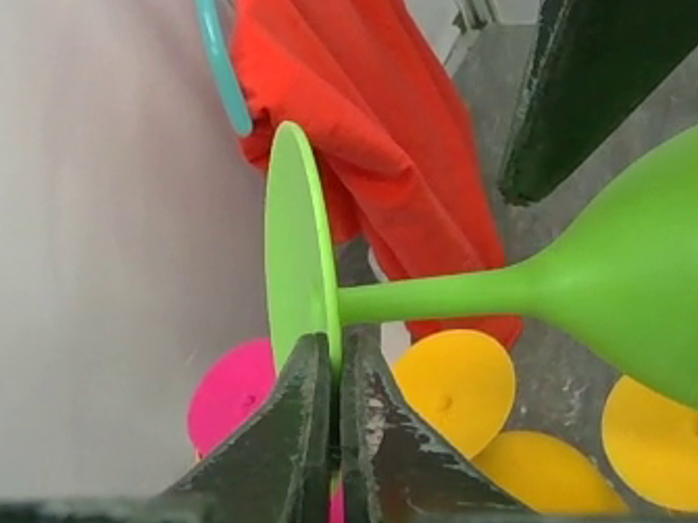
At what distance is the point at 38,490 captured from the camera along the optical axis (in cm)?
63.9

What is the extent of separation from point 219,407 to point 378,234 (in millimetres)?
192

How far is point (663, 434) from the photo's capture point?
0.321 meters

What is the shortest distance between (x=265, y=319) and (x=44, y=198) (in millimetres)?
266

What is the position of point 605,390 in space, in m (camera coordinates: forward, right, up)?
(0.641, 0.202, -0.101)

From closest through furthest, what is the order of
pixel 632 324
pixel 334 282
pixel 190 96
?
pixel 334 282, pixel 632 324, pixel 190 96

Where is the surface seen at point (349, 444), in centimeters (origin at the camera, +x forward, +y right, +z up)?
(9.7, 0.0, -2.2)

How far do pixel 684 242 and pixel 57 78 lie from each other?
53.2 cm

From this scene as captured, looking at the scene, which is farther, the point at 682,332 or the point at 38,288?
the point at 38,288

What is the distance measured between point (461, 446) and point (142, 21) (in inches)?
17.59

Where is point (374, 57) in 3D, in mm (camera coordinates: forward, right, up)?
(589, 18, 149)

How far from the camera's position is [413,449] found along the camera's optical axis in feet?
0.305

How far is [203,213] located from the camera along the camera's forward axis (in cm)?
72.0

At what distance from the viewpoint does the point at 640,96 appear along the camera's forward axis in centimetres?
17.9

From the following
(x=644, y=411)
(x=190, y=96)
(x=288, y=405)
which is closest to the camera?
(x=288, y=405)

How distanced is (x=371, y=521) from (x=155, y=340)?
0.652 m

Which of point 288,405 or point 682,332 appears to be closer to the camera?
point 288,405

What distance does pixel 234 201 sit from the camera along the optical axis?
0.744 meters

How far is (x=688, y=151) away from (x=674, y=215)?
0.73 inches

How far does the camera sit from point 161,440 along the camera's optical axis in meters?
0.724

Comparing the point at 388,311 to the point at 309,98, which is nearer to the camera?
the point at 388,311

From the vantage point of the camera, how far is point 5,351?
1.958 ft

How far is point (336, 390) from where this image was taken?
0.414ft
